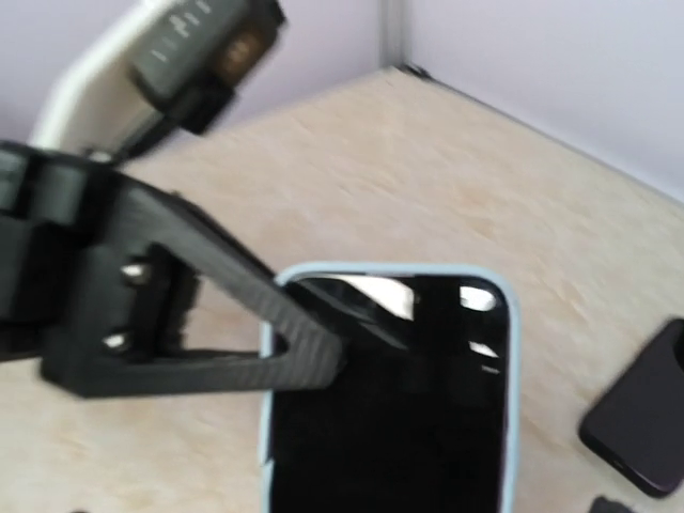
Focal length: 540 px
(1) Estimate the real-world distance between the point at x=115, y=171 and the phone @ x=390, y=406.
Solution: 4.1 inches
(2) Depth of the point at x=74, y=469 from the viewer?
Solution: 13.2 inches
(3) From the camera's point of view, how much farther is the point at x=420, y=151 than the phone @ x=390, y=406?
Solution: 17.8 inches
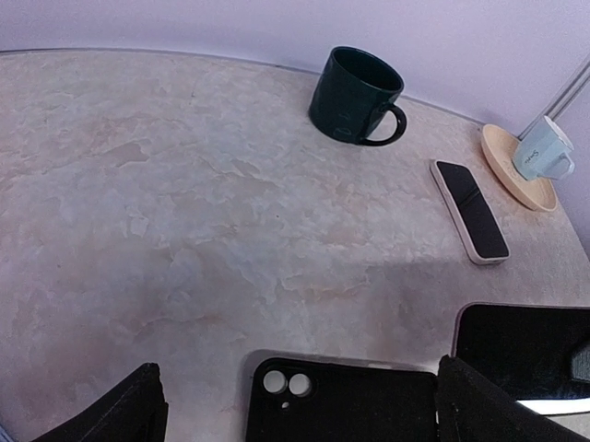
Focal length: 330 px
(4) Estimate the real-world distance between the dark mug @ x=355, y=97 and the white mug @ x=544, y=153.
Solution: 15.5 inches
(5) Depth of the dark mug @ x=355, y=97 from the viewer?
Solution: 12.2 inches
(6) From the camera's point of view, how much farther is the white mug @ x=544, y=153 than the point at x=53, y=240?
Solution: 9.6 inches
